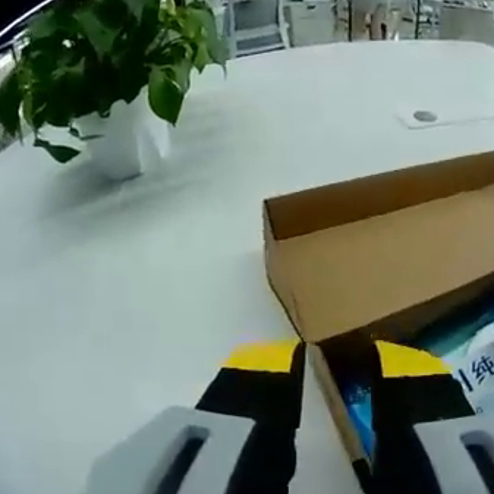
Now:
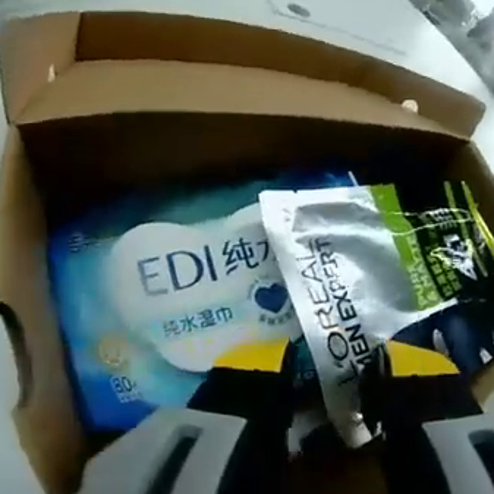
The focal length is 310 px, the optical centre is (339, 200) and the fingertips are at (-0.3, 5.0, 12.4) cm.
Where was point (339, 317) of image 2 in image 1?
out of view
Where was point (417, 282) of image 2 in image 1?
out of view
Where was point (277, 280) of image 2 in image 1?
out of view
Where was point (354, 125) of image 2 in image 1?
out of view
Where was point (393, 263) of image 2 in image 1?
out of view
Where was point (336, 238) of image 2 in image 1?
out of view
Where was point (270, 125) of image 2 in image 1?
[481, 280]
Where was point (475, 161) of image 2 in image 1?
out of view
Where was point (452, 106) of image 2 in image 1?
out of view
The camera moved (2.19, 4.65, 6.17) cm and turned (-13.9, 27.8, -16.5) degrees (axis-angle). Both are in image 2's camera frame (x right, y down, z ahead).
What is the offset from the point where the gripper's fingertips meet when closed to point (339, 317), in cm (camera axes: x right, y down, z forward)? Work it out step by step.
Match in image 1: out of view, so can't triangulate
Depth by eye ≈ 12.3 cm
Right of the camera ≈ 0.0 cm
Down from the camera ≈ 4.9 cm
From the fingertips = (right, down, depth) − fingertips = (0.0, 4.9, 12.3) − (-0.3, 5.0, 12.4) = (0.3, -0.1, -0.1) cm
Would the fingertips close on that exact spot? yes
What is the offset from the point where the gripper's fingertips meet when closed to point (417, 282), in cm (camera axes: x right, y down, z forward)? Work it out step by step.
Match in image 1: out of view, so can't triangulate
Depth by eye ≈ 14.9 cm
Right of the camera ≈ 3.9 cm
Down from the camera ≈ 4.1 cm
From the fingertips = (right, down, depth) − fingertips = (3.9, 4.1, 14.9) − (-0.3, 5.0, 12.4) = (4.2, -0.9, 2.5) cm
Would the fingertips close on that exact spot? no
